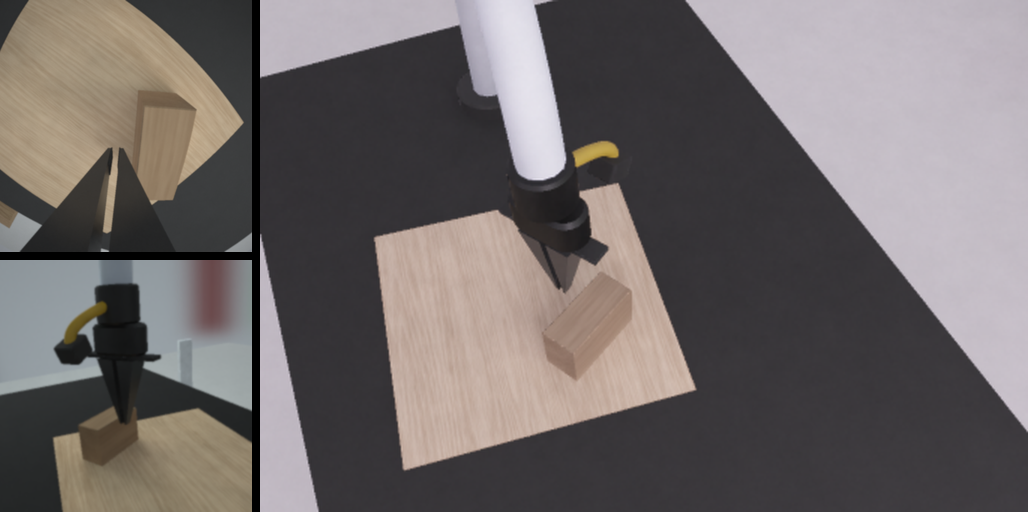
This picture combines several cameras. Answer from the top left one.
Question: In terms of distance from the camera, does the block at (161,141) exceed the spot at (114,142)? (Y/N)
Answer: N

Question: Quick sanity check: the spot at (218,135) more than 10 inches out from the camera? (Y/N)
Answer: N

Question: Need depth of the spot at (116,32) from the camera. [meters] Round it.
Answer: 0.15 meters

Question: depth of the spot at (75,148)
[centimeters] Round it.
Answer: 20 centimeters

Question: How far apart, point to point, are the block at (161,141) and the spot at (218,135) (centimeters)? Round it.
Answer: 11 centimeters

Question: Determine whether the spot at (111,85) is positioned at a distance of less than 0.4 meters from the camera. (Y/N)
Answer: Y

